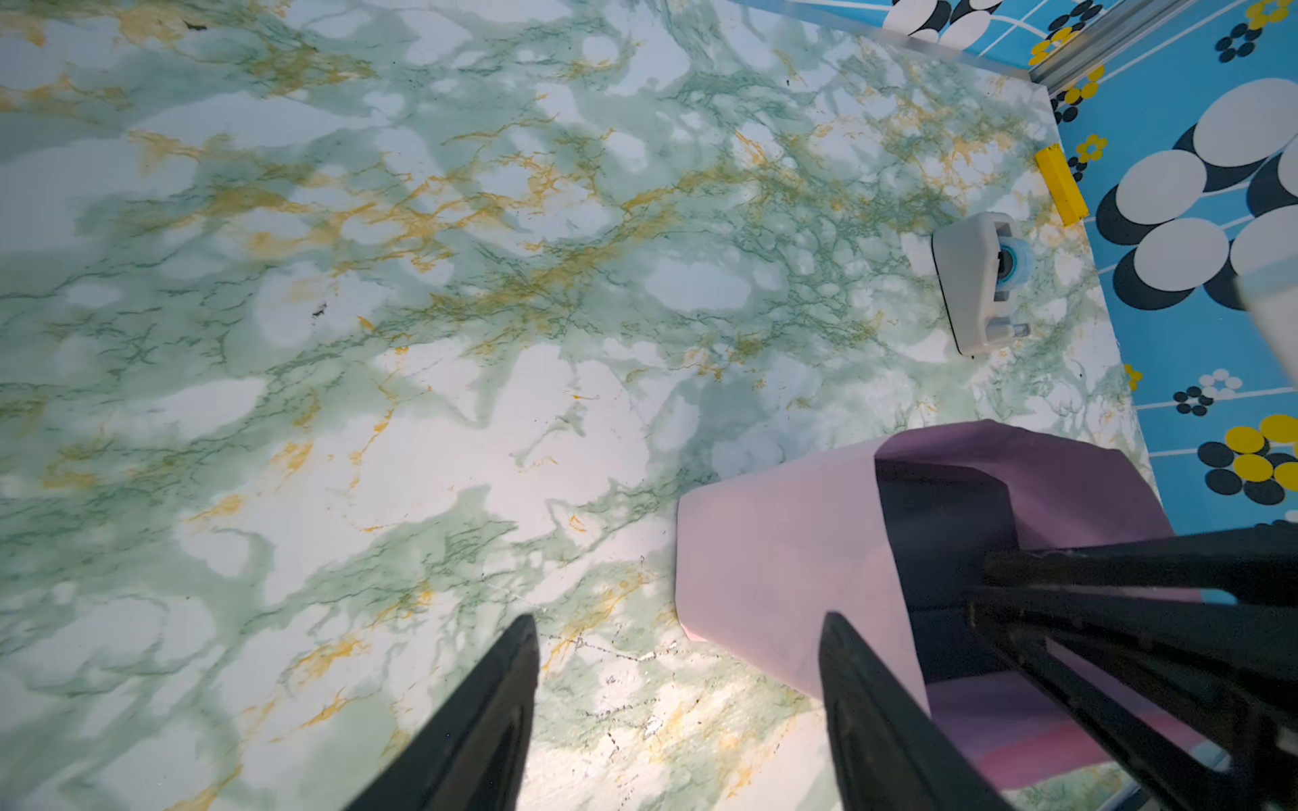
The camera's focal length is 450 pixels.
Q1. Need depth of the tape dispenser at pixel (977, 282) from the camera.
A1. about 40.8 centimeters

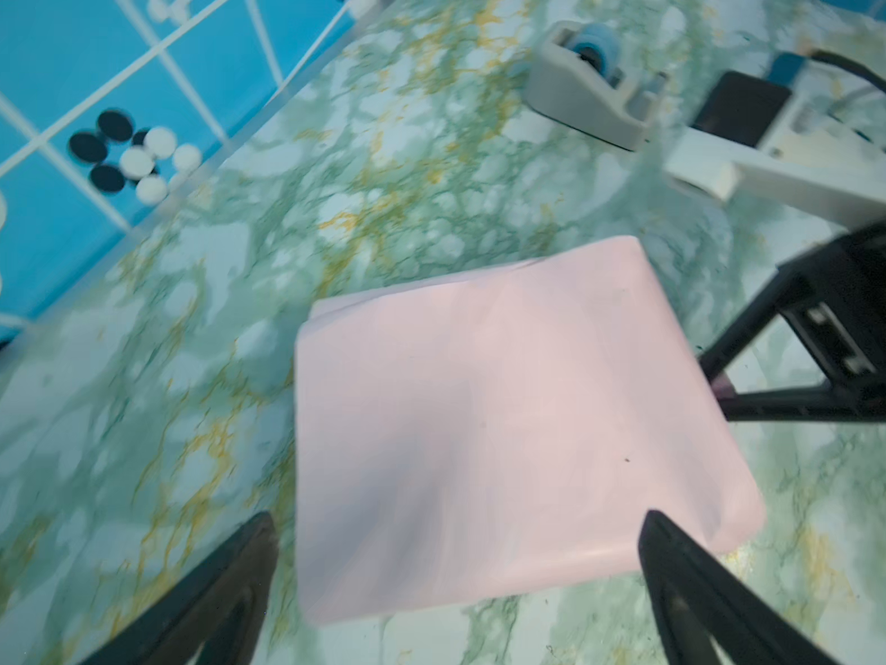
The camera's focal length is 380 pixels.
Q2. Need depth of the grey tape dispenser at pixel (587, 88) from the camera.
A2. about 32.0 centimeters

